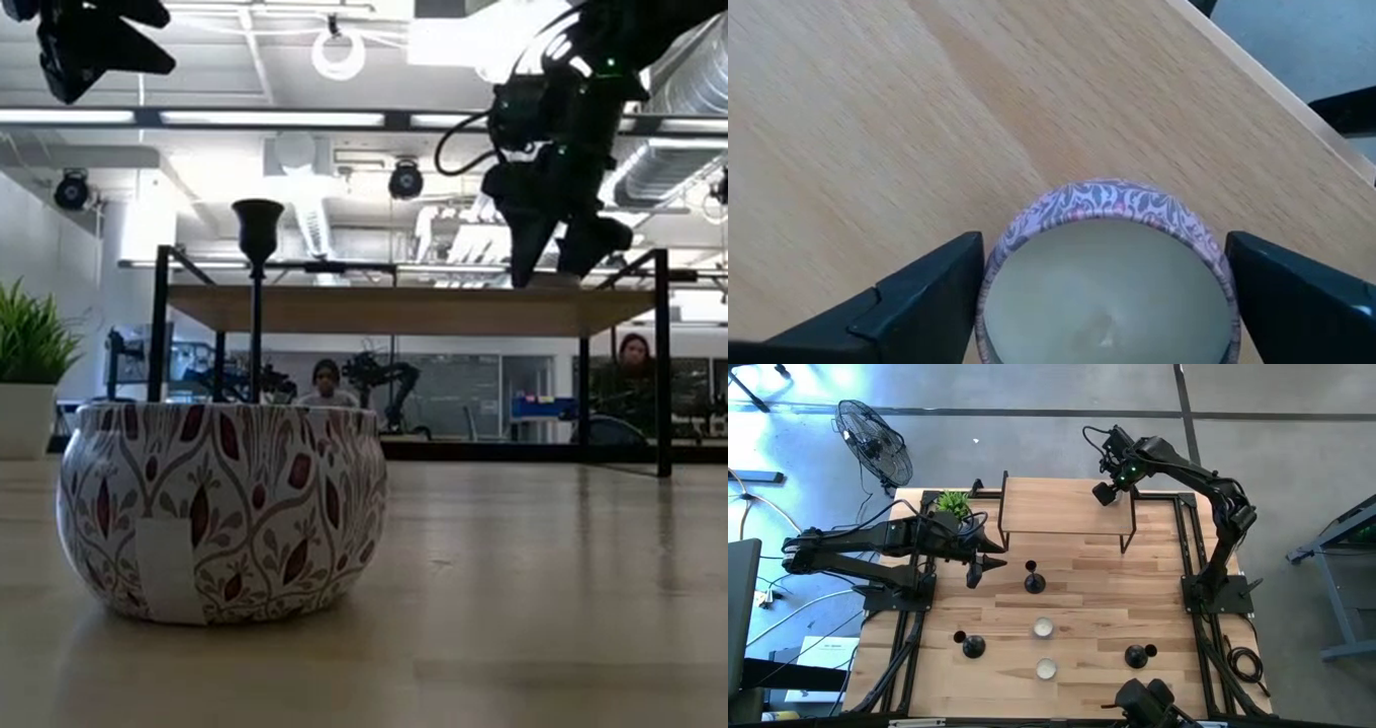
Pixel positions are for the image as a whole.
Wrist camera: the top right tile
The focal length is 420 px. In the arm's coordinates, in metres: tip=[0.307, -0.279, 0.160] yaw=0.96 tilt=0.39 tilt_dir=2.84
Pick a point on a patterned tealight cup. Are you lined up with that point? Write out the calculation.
Patterned tealight cup: pixel (1103, 292)
Where the gripper would land: (1113, 245)
Gap right in the image ~ -0.003 m
Gap up in the image ~ -0.008 m
Image right, in the arm's axes = (cos(yaw), sin(yaw)) = (cos(0.96), sin(0.96)) = (0.574, 0.819)
Image up, in the arm's axes = (-sin(yaw), cos(yaw)) = (-0.819, 0.574)
Move = gap right * image right + gap up * image up = -0.003 * (0.574, 0.819) + (-0.008) * (-0.819, 0.574) = (0.005, -0.007) m
Target = tip + move = (0.307, -0.279) + (0.005, -0.007) = (0.312, -0.286) m
Distance to move = sqrt(0.005**2 + (-0.007)**2) = 0.009 m
Lined up (within 0.02 m)? 0.009 < 0.02, so yes
